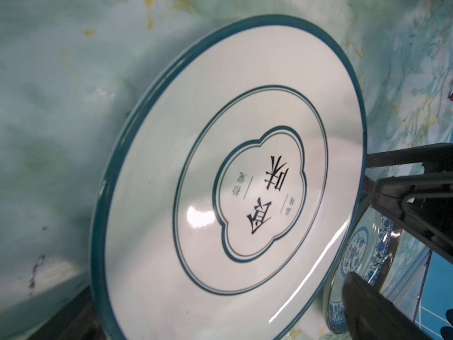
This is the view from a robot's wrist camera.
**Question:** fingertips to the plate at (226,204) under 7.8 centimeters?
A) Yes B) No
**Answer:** A)

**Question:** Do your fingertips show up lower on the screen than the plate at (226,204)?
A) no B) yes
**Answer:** B)

